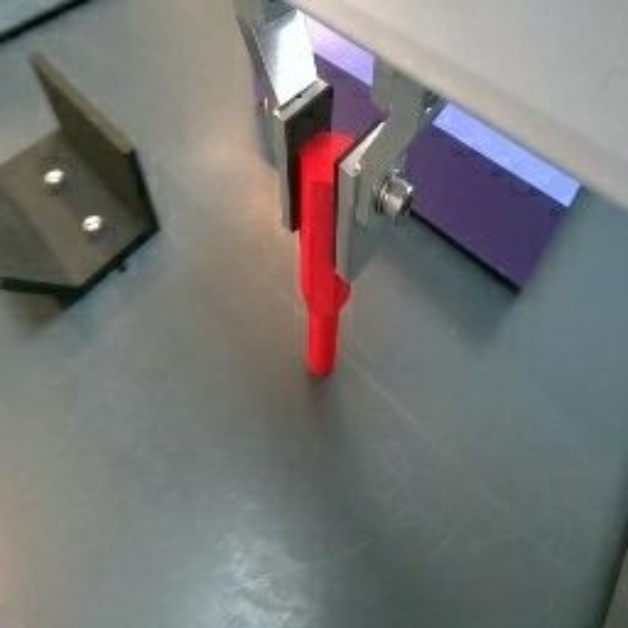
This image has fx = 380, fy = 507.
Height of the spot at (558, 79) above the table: 150 mm
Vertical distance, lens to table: 181 mm
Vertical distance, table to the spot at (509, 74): 148 mm
